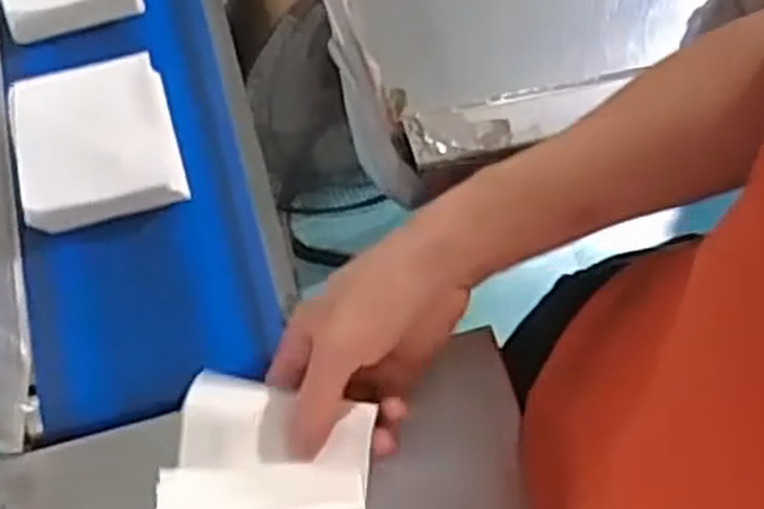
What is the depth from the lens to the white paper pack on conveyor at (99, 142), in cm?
58.7
